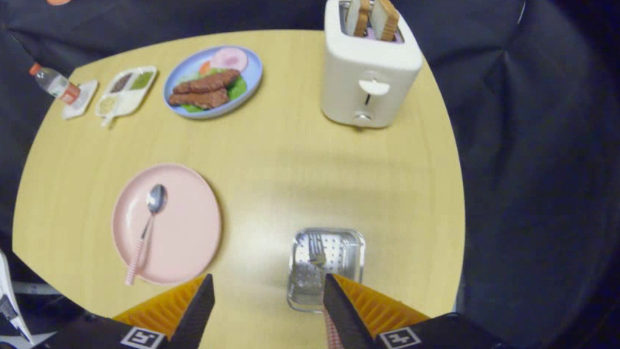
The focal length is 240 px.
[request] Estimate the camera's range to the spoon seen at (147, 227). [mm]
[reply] 303
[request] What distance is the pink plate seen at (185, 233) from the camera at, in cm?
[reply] 30.9
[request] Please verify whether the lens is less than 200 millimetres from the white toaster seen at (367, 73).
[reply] no
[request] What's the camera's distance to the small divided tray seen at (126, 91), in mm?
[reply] 389
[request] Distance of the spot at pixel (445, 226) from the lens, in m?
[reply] 0.333
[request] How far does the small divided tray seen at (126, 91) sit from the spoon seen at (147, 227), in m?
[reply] 0.364
